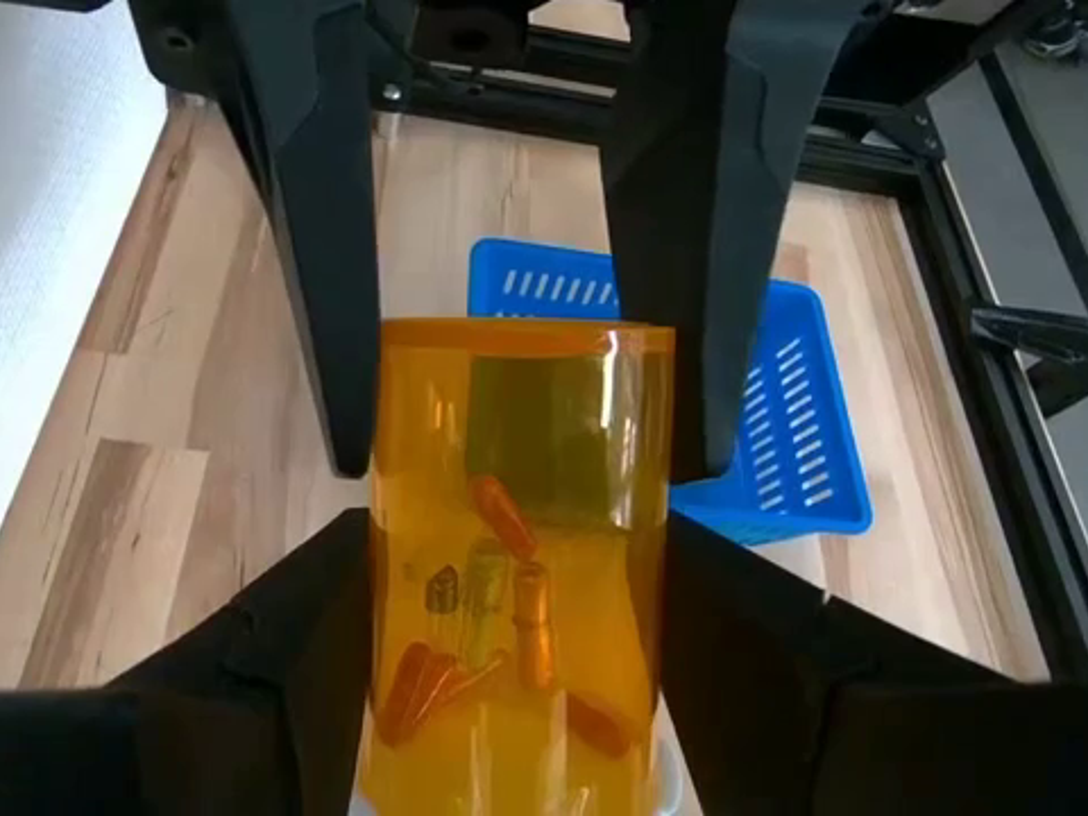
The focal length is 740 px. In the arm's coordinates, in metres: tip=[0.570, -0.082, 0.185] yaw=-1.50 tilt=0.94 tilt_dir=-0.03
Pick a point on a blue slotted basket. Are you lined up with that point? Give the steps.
Blue slotted basket: at (794, 409)
Where the gripper would land if lowered straight down: (516, 536)
Gap right in the picture ≈ 0.158 m
Gap up in the picture ≈ 0.127 m
Picture right, in the arm's axes = (cos(yaw), sin(yaw)) = (cos(-1.50), sin(-1.50)) = (0.071, -0.997)
Picture up, in the arm's axes = (-sin(yaw), cos(yaw)) = (0.997, 0.071)
Move = gap right × picture right + gap up × picture up = 0.158 × (0.071, -0.997) + 0.127 × (0.997, 0.071) = (0.138, -0.149) m
Goal = tip + move = (0.570, -0.082) + (0.138, -0.149) = (0.708, -0.231) m
Length of the move = √(0.138² + (-0.149)²) = 0.203 m
Lined up (within 0.02 m)? 0.203 ≥ 0.02, so no
